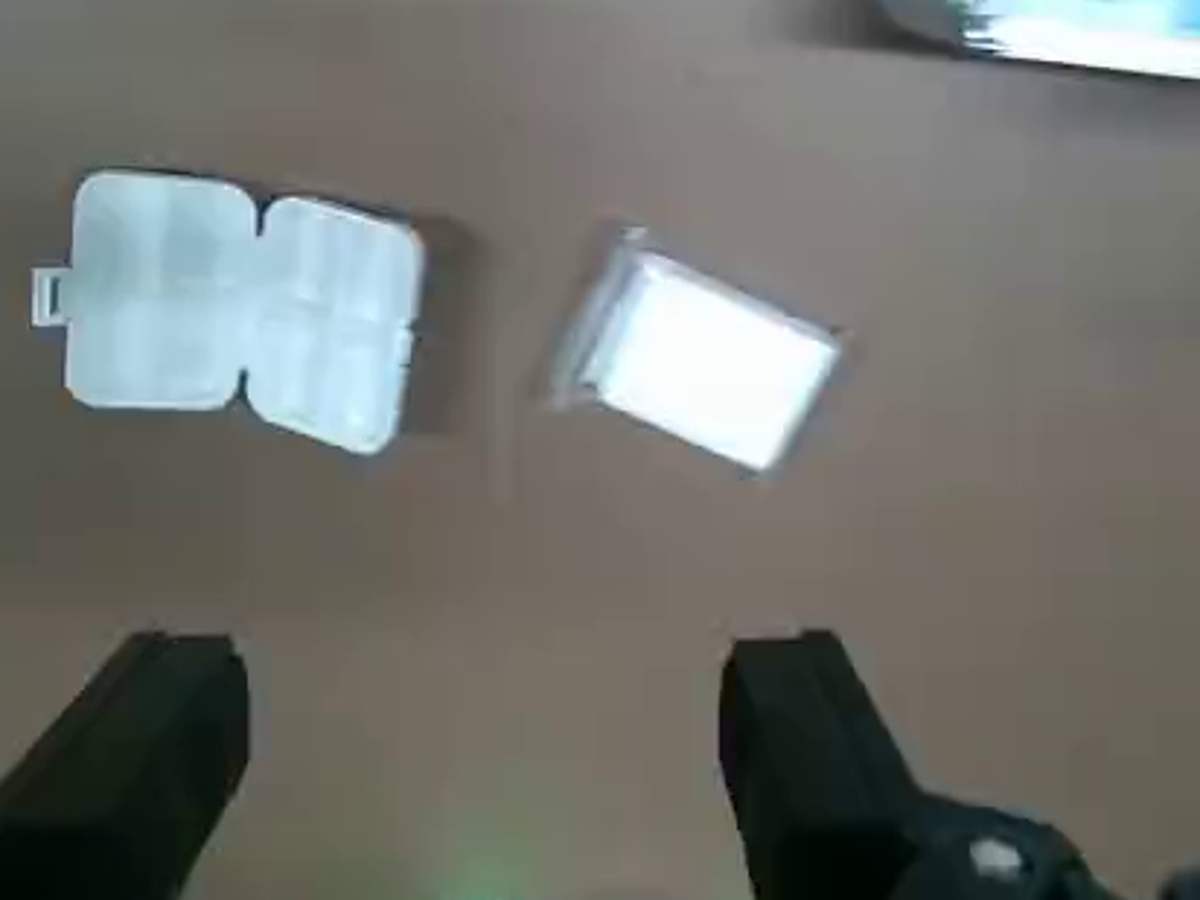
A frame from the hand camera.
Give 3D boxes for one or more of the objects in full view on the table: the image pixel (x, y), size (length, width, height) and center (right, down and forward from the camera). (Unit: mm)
- clear plastic container: [176, 292], [174, 112, 32], [-172, -66, 515] mm

